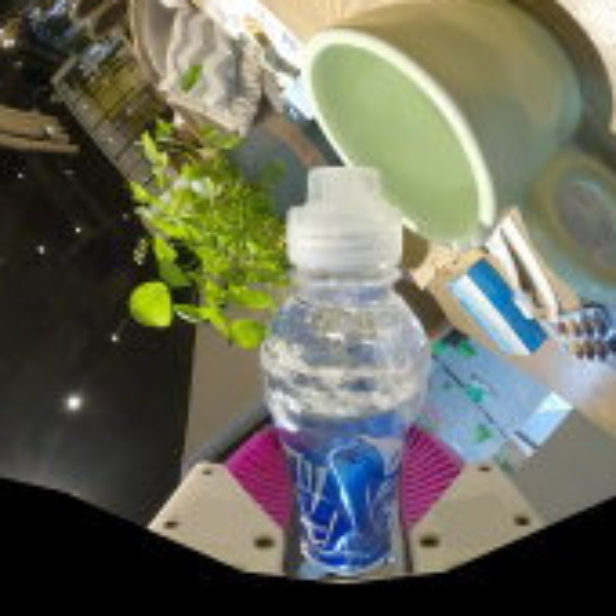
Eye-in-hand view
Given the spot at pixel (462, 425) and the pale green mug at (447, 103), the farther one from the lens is the spot at pixel (462, 425).
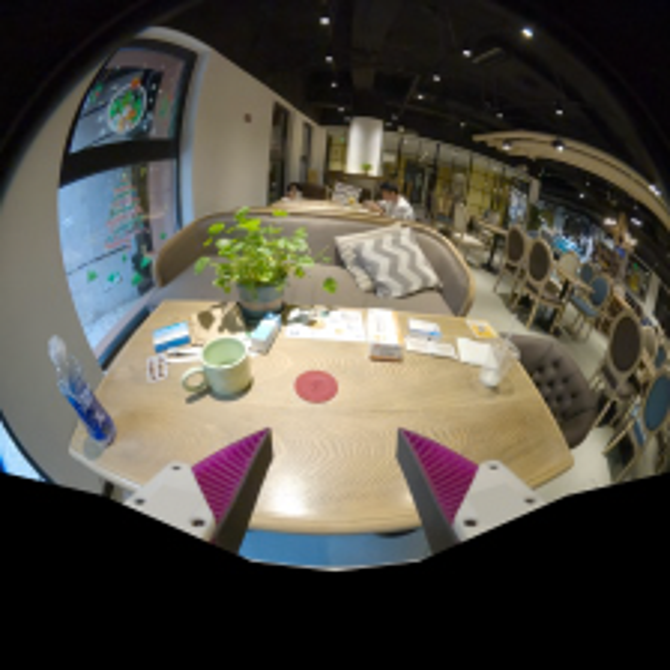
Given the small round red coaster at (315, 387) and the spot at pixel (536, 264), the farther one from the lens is the spot at pixel (536, 264).
